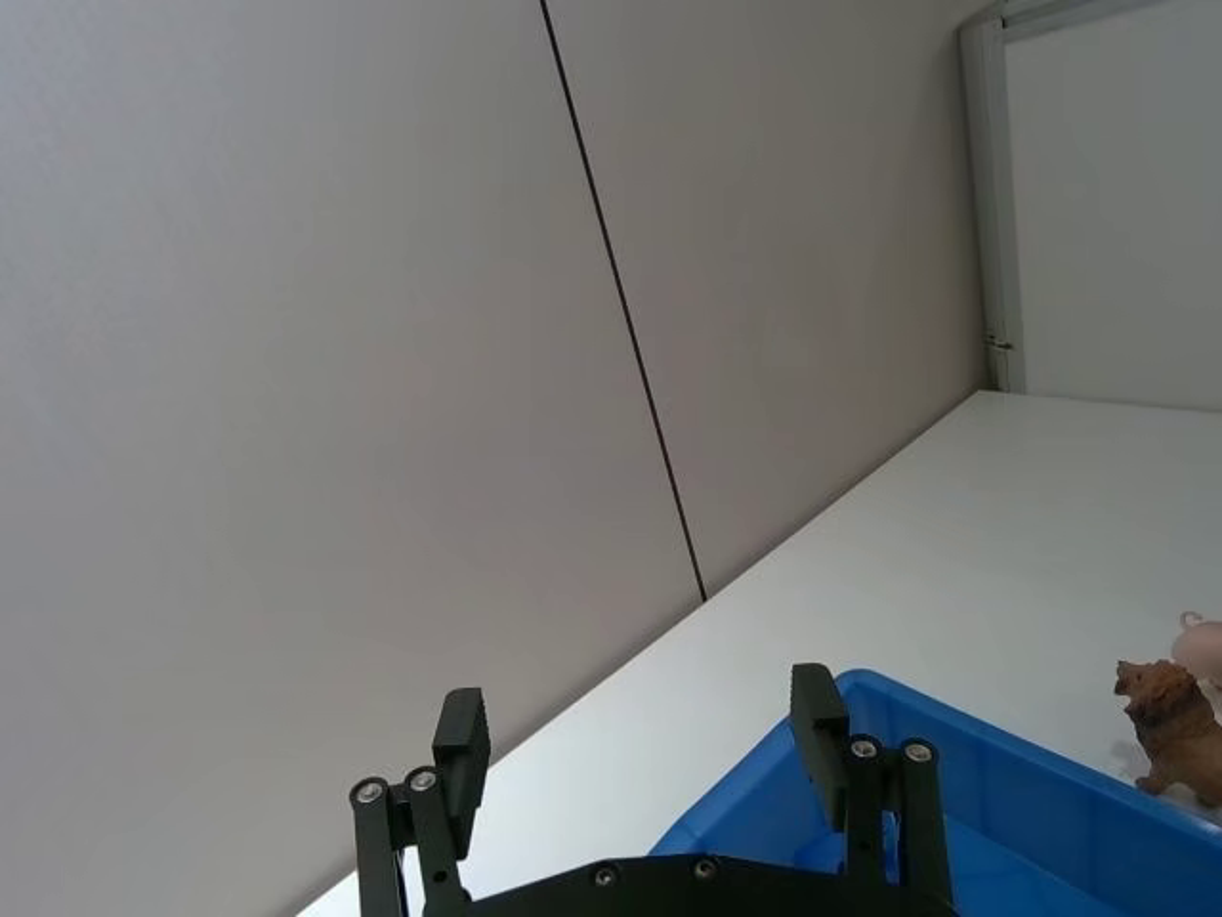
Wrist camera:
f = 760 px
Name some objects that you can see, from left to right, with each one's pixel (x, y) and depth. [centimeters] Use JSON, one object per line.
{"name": "blue plastic bin", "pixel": [1033, 831], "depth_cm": 32.2}
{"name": "brown bear figurine", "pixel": [1177, 726], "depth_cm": 32.3}

